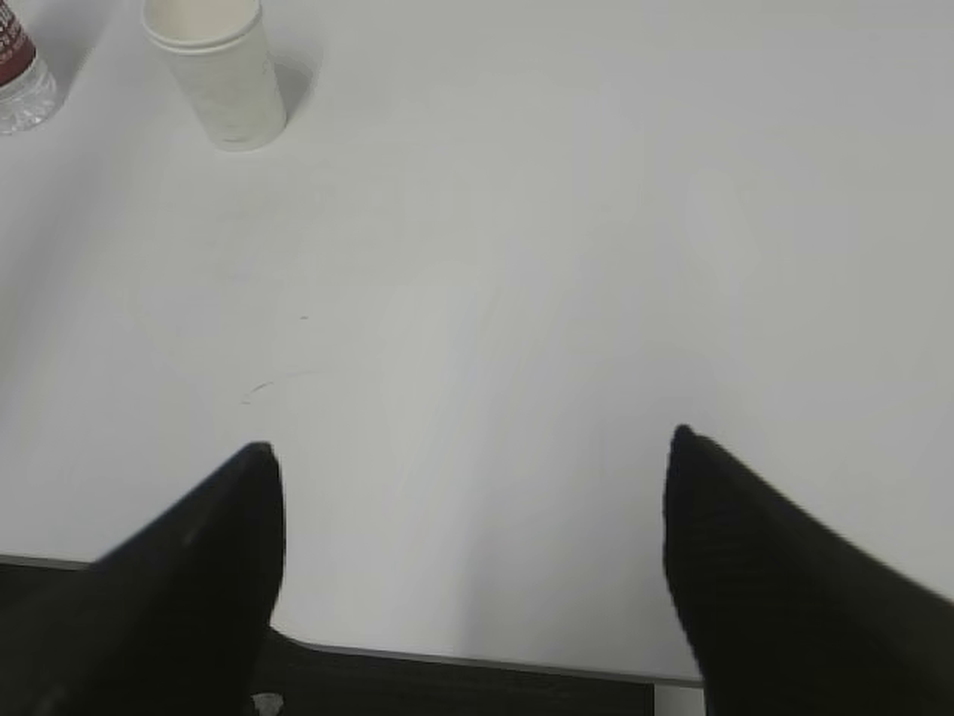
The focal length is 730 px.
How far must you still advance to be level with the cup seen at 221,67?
Along where the gripper points, the separation between its tips and the cup seen at 221,67 is 13.4 in.
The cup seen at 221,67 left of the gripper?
Yep.
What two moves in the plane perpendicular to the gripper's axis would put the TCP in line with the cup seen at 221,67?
The alignment correction needed for the cup seen at 221,67 in the gripper's own frame is 5.3 in to the left and 1.4 in up.
